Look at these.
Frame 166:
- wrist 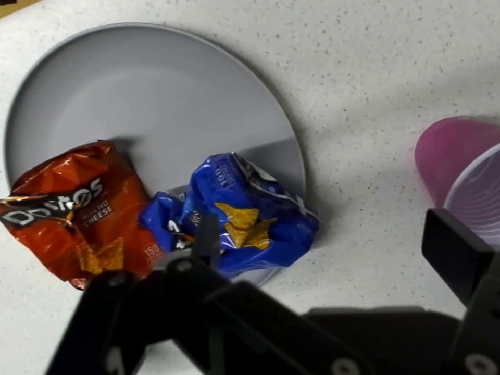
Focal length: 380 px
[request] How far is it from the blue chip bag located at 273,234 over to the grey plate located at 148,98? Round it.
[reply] Roughly 15 cm.
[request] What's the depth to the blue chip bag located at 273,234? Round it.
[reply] Roughly 30 cm.
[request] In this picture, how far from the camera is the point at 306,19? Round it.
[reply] Roughly 28 cm.
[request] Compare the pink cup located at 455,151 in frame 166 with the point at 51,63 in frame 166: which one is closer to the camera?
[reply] The pink cup located at 455,151 in frame 166.
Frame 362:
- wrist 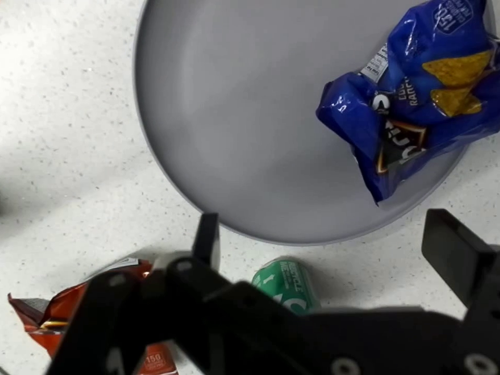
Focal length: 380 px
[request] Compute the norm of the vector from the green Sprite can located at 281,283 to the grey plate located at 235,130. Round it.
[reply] Roughly 13 cm.
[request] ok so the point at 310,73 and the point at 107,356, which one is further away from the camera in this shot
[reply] The point at 310,73.
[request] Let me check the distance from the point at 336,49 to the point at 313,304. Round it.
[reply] Roughly 20 cm.
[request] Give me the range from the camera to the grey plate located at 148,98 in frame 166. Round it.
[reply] Roughly 31 cm.
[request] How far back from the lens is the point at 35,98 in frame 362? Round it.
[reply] Roughly 29 cm.
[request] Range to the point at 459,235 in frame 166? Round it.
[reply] Roughly 13 cm.
